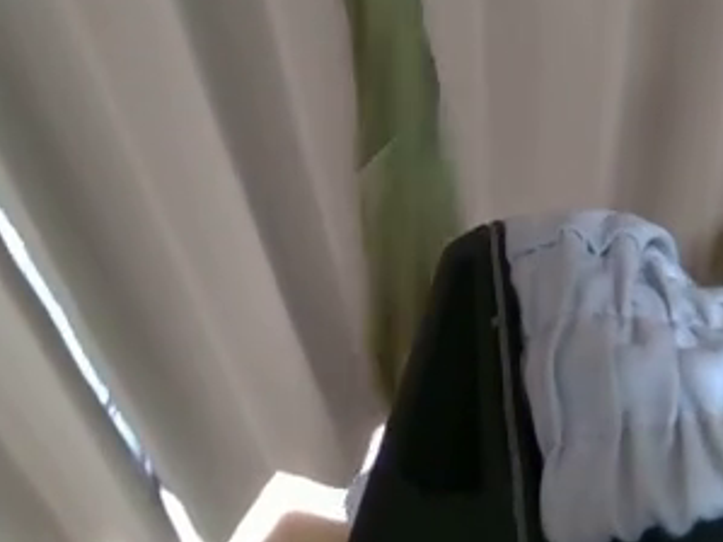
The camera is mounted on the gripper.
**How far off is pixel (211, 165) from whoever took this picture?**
713 millimeters

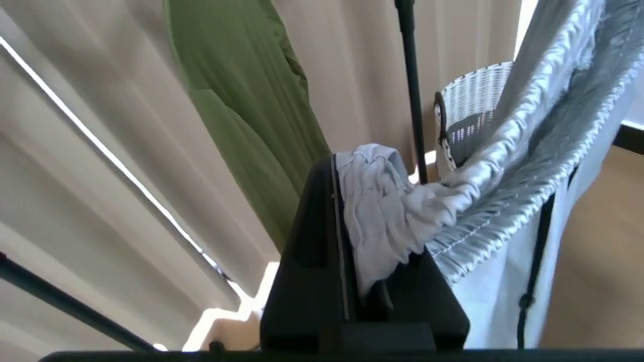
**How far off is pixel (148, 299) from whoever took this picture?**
872 millimeters

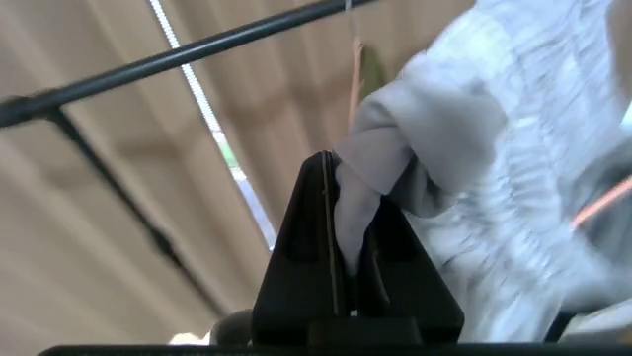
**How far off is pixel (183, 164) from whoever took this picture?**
754 millimeters

